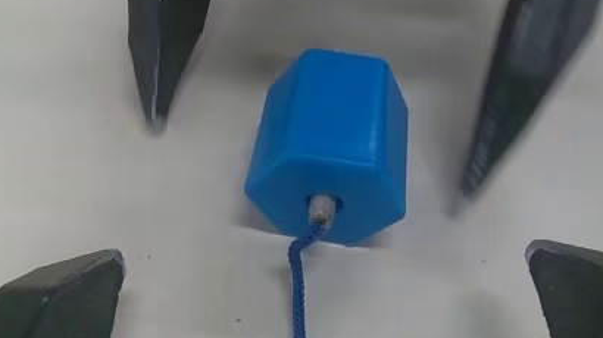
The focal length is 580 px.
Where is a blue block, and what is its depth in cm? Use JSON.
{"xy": [331, 138], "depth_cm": 10.6}
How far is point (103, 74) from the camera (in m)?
0.148
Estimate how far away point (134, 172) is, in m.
0.132
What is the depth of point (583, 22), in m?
0.115
